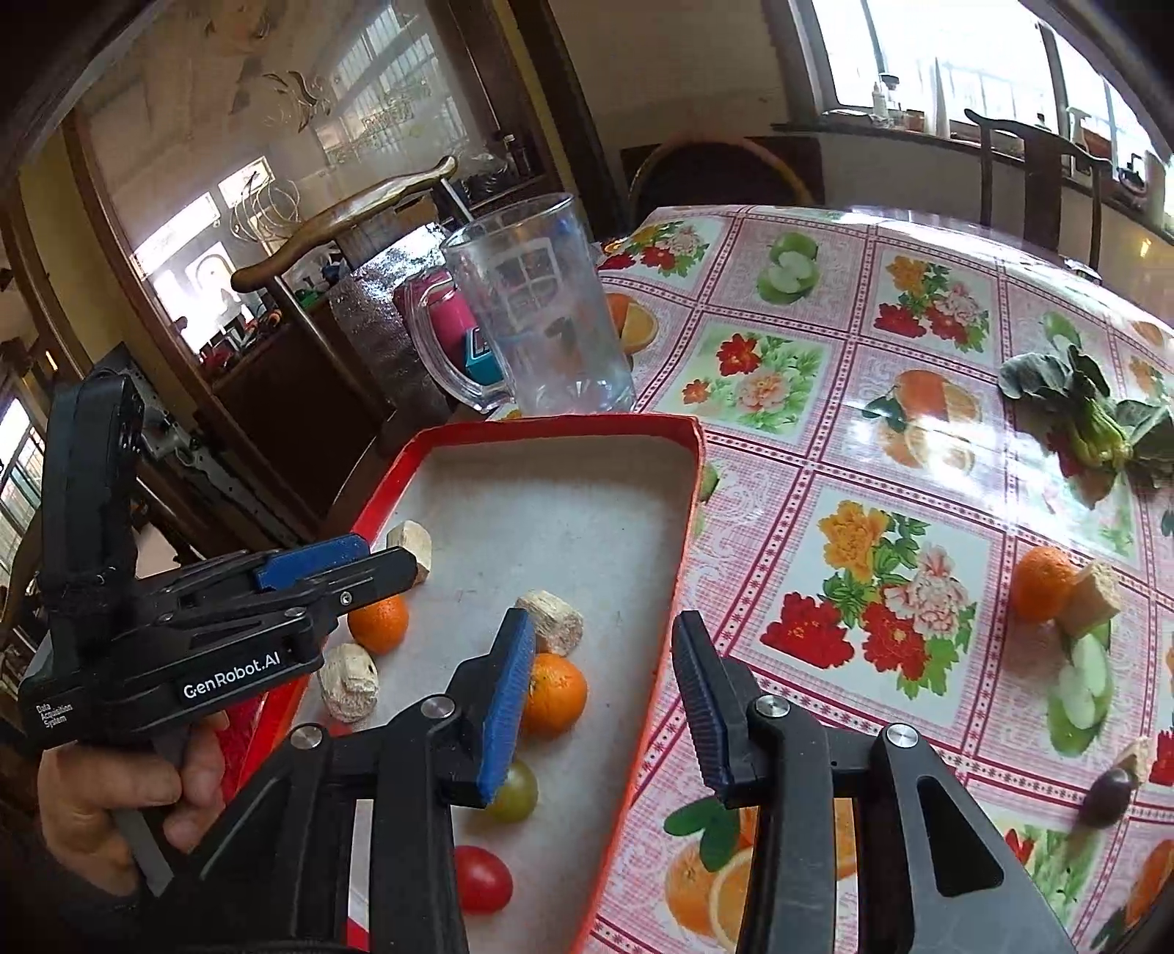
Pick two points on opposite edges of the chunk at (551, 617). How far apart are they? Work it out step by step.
True span ≈ 3.2 cm
Edge pixels: (537, 590), (570, 653)
Apparent span = √((570 − 537)² + (653 − 590)²) = 71 px
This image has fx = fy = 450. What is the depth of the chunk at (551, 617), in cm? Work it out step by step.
Depth = focal length × true span / apparent span = 450 × 3.2 / 71 = 20.3 cm
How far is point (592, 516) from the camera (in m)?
0.249
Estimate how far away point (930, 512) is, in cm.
18.9
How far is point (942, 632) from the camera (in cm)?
15.2
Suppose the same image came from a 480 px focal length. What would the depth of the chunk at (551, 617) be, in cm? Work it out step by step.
Depth = focal length × true span / apparent span = 480 × 3.2 / 71 = 21.6 cm
